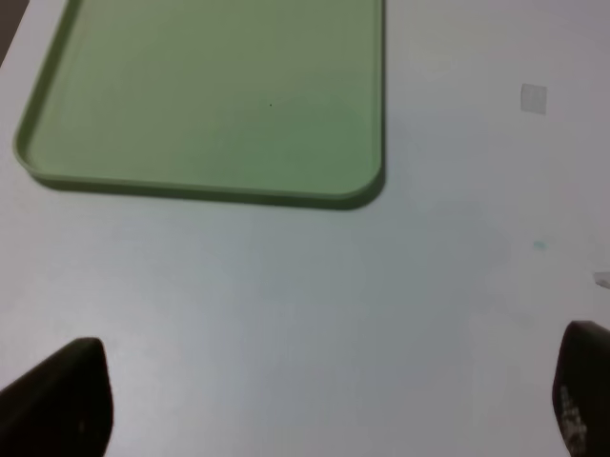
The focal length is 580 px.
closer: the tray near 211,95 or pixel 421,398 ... pixel 421,398
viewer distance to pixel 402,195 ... 421 mm
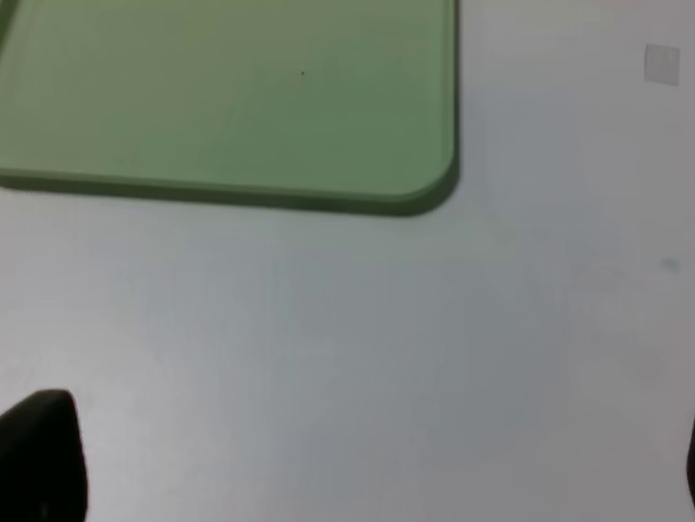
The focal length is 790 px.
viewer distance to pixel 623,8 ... 487 mm
